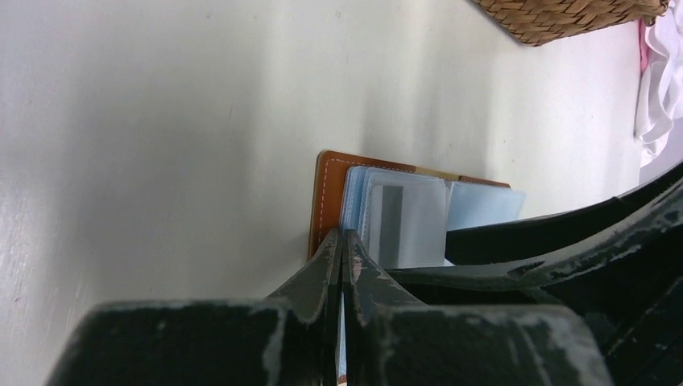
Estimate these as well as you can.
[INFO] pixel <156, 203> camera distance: 11 cm
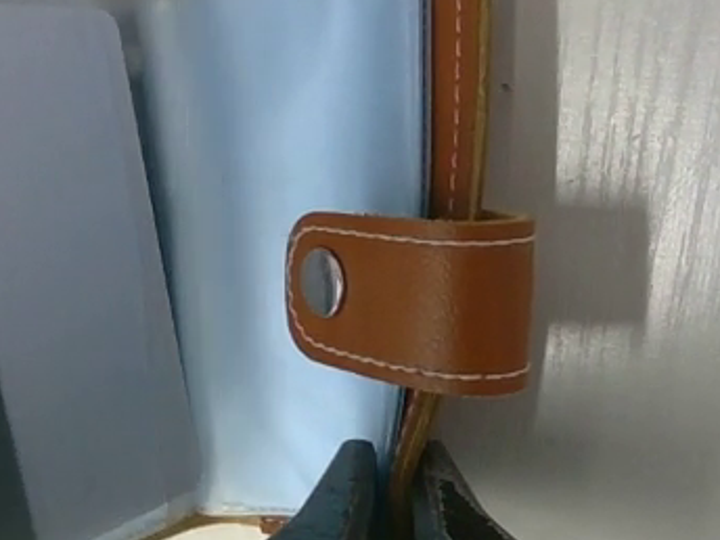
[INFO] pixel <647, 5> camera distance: 12 cm
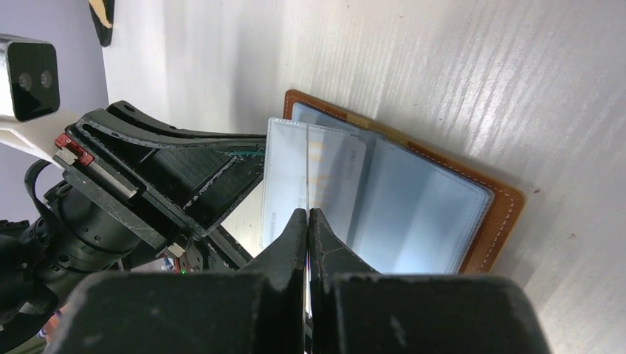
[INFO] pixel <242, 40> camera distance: 25 cm
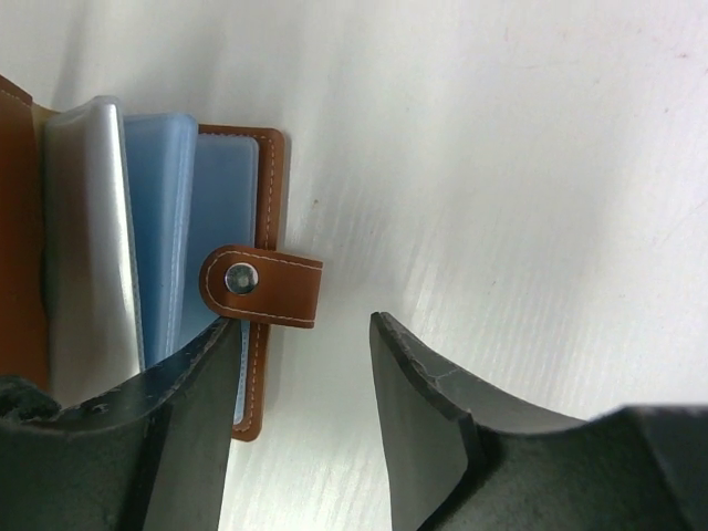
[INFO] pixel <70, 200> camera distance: 11 cm
